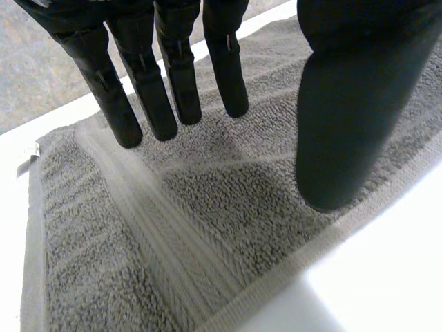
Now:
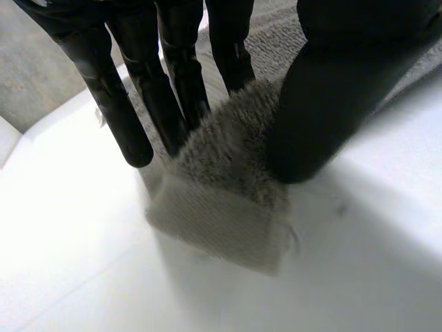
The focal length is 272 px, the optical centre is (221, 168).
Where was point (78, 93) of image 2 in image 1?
[16, 126]
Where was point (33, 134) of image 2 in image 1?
out of view
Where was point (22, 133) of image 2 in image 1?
out of view
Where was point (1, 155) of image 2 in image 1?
out of view
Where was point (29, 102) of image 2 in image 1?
out of view
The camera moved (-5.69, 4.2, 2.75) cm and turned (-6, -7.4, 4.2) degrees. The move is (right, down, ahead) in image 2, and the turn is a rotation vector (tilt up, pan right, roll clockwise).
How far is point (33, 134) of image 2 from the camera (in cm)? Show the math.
Match in image 1: out of view, so can't triangulate
Depth by eye ≈ 51.1 cm
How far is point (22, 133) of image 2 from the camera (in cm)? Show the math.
Match in image 1: out of view, so can't triangulate
Depth by eye ≈ 57.3 cm
